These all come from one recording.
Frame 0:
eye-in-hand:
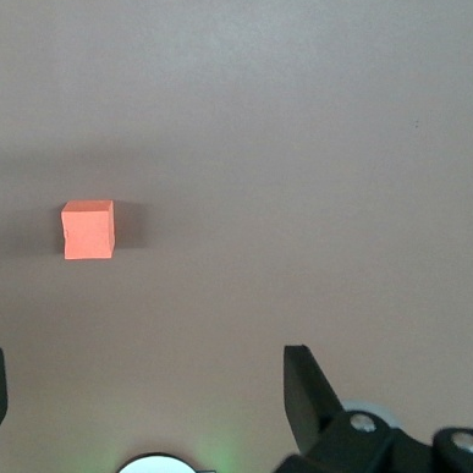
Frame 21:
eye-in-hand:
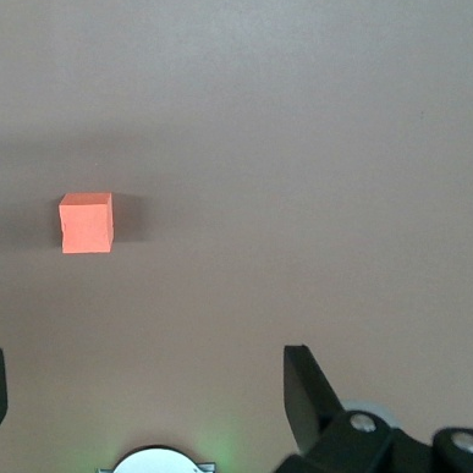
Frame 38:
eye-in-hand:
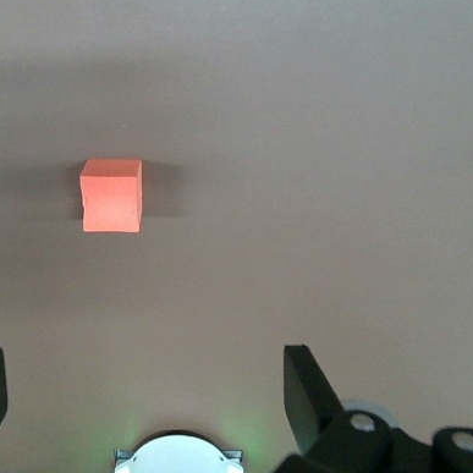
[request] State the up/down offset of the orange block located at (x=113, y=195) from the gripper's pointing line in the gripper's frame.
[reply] 0.9 centimetres up
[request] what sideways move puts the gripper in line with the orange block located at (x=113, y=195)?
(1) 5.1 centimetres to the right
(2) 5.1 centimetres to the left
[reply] (2) 5.1 centimetres to the left
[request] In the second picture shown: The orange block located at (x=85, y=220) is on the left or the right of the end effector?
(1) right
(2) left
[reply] (2) left
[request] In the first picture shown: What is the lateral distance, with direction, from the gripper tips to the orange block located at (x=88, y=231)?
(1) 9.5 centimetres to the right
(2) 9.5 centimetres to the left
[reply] (2) 9.5 centimetres to the left
